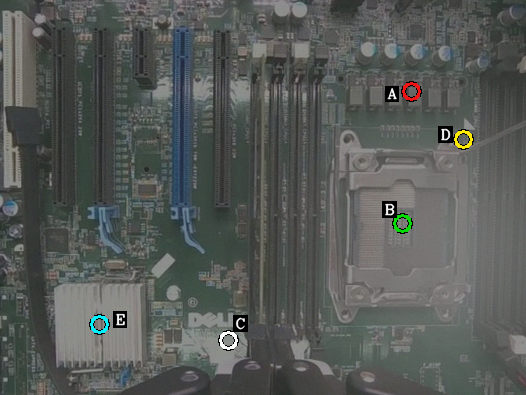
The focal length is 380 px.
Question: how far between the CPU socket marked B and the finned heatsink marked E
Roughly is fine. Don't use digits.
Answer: seventeen centimetres

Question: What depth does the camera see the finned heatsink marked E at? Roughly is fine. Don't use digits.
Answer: nineteen centimetres

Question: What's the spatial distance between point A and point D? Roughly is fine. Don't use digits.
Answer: four centimetres

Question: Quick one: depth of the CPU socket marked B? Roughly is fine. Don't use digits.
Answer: twenty-one centimetres

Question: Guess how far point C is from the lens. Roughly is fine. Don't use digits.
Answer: twenty centimetres

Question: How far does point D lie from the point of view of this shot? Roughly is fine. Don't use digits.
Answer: twenty-one centimetres

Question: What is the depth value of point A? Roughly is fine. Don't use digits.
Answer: twenty centimetres

